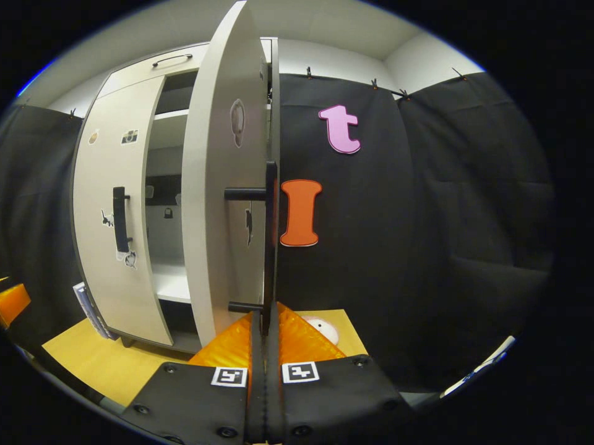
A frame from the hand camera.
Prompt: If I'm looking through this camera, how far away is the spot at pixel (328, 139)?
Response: 85.1 centimetres.

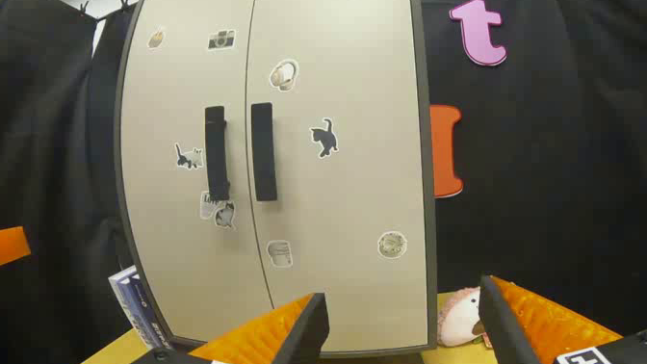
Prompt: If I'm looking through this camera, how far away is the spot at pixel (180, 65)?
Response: 47.7 centimetres.

